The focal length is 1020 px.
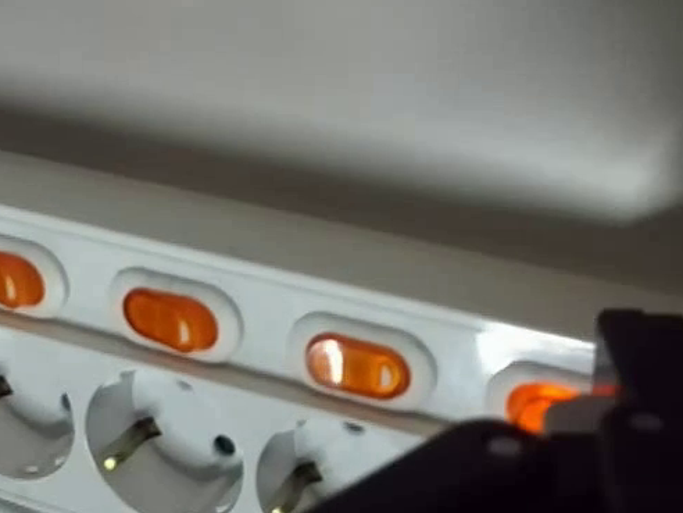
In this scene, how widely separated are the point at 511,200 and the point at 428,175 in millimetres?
20

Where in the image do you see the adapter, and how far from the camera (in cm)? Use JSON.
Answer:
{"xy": [265, 319], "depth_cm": 21.4}

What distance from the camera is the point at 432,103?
0.223 metres

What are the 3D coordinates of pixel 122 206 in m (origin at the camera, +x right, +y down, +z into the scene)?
(-0.046, -0.011, 0.228)

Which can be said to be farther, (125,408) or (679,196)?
(125,408)

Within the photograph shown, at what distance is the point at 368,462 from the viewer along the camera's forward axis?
0.218 metres

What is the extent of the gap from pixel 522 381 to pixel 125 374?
8.9 centimetres

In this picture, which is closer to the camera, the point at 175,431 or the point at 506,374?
the point at 506,374

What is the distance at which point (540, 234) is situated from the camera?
0.224 meters

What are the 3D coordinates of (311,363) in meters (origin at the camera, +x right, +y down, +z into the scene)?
(-0.006, 0.022, 0.214)

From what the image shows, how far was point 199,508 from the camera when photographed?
236 mm

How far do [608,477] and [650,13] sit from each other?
0.393 feet

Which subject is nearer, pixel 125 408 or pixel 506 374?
pixel 506 374

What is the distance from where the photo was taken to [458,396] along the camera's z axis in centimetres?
20.3

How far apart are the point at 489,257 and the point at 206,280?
60 millimetres

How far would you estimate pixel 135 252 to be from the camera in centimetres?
21.9

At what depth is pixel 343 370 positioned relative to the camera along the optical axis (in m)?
0.212

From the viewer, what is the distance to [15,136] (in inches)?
10.67
